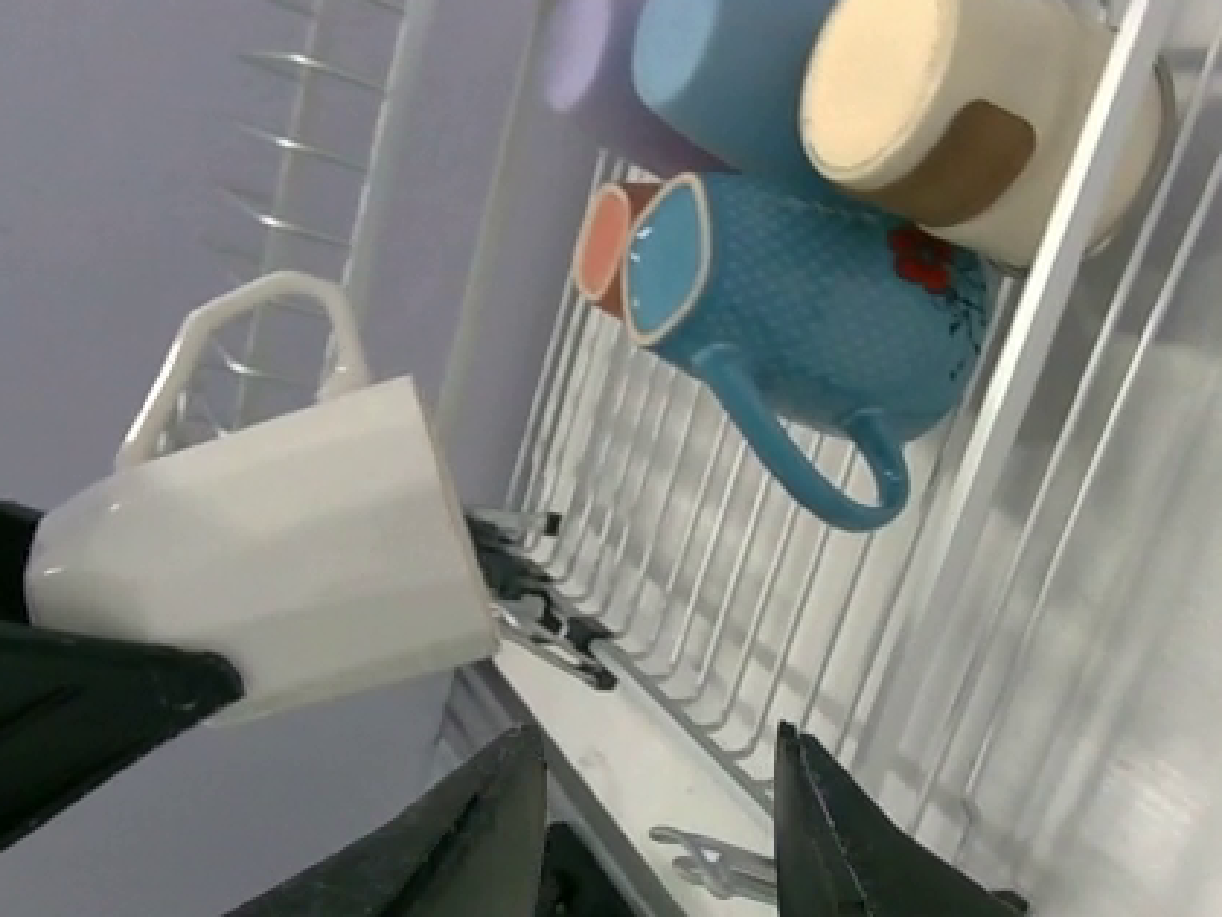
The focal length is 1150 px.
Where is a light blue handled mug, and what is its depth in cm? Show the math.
Pixel: (819, 301)
Opposite edges: (626, 266), (950, 412)
Span in pixels = √((950 − 626)² + (412 − 266)²) = 355 px
Real span ≈ 11.9 cm
Depth = focal length × real span ÷ span in pixels = 1150 × 11.9 ÷ 355 = 38.5 cm
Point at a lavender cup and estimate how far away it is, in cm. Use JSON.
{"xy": [594, 39], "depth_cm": 40.5}
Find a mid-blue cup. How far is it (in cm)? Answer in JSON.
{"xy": [746, 53], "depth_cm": 35.1}
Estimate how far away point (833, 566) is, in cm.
50.7
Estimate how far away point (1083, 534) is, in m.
0.398
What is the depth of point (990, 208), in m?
0.324
